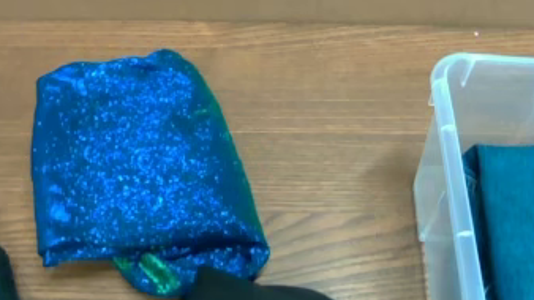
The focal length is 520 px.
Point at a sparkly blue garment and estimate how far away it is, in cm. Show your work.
Location: (144, 204)
Edge pixels: (33, 192), (240, 163)
Apparent span = √((240 − 33)² + (192 − 163)²) = 209 px
True span ≈ 16.6 cm
Distance from the camera = focal length × true span ÷ apparent span = 520 × 16.6 ÷ 209 = 41.3 cm
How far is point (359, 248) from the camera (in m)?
0.443
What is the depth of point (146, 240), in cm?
38.8
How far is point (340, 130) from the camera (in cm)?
51.5
